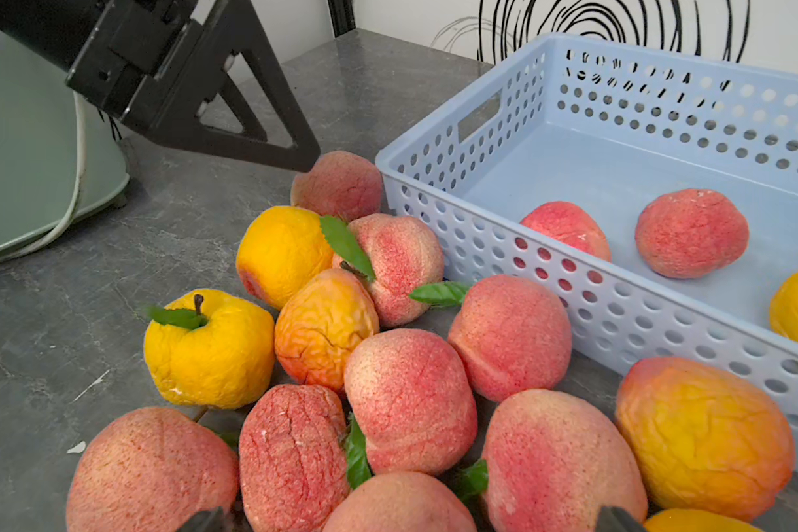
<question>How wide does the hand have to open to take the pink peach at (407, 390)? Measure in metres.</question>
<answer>Close to 0.054 m.</answer>
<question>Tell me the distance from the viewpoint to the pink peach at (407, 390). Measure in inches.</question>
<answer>Estimated at 7.9 in.</answer>
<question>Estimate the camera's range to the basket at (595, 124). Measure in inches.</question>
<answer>That's 17.1 in.</answer>
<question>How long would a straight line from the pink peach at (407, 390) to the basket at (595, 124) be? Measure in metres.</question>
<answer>Straight line: 0.353 m.</answer>
